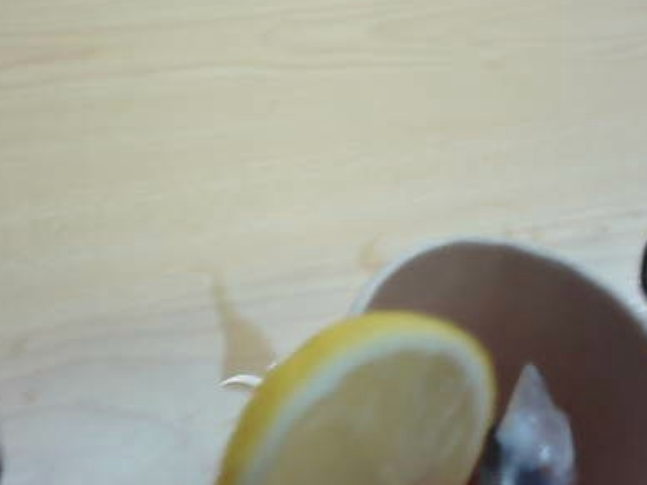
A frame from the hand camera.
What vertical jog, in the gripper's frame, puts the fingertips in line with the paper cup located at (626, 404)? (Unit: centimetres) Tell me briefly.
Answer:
It's 4.7 cm down in the gripper's frame.
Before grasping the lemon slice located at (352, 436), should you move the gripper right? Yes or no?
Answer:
Yes
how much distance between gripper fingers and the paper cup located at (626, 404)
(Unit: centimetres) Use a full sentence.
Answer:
Distance from the claw tips to the paper cup located at (626, 404) is estimated at 10.5 cm.
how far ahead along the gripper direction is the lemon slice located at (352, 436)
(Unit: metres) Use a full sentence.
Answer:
Measured along the approach axis, the fingertips are short of the lemon slice located at (352, 436) by 0.016 m.
